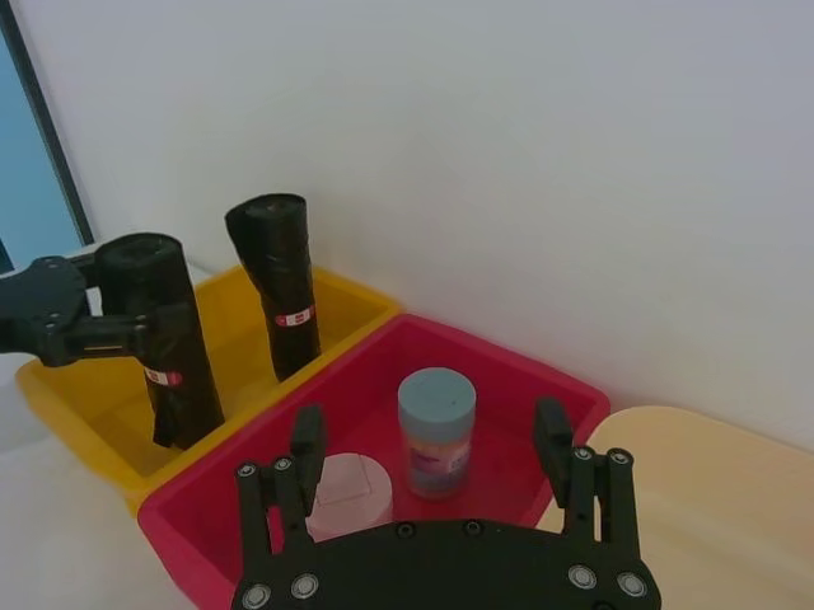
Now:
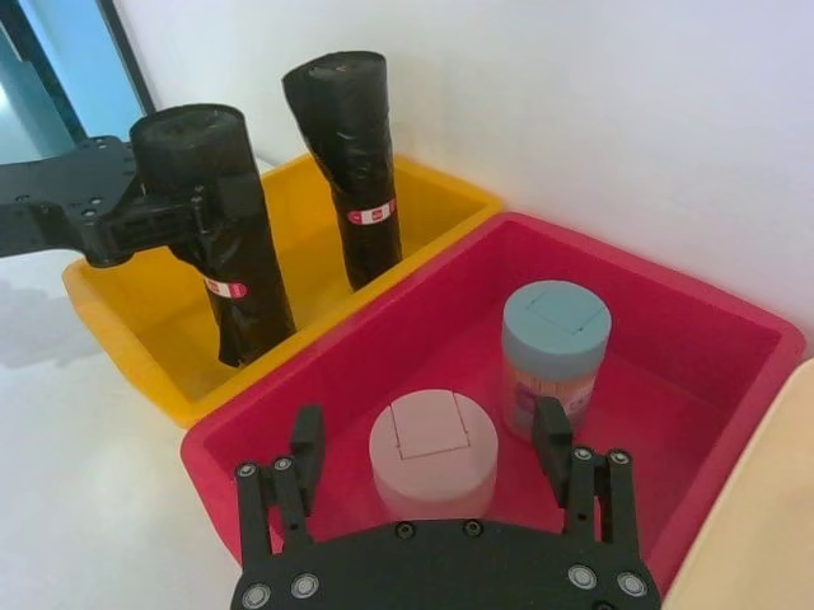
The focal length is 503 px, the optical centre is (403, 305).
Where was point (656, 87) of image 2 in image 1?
[498, 229]
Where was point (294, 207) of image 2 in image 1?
[225, 310]
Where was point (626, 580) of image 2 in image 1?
on the gripper
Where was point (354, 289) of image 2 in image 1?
[279, 380]
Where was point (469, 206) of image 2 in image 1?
[375, 309]
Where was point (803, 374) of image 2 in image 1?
[603, 427]
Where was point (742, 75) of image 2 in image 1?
[546, 227]
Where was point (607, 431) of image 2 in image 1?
[485, 485]
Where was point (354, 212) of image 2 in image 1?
[280, 316]
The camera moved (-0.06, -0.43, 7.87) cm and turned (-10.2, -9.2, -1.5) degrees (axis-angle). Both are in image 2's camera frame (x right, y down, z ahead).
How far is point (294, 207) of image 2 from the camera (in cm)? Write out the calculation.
Match in image 1: (225, 310)
Lens distortion: small
Without the rotation = (225, 310) rotated by (10.2, 9.2, 1.5) degrees = (311, 218)
Shift in x = 311 - 294 = 17 px
Pixels from centre = 311 - 403 = -92 px
Depth = (focal length × move right - pixels from centre × move ahead) / shift = (503 × (-0.06) - (-92) × 7.87) / 17 = (-30.18 - (-724.04)) / 17 = 693.86 / 17 = 40.8 cm
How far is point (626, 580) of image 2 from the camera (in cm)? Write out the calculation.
Match in image 1: it moves with the camera, so can't triangulate
Depth by eye ≈ 9.9 cm
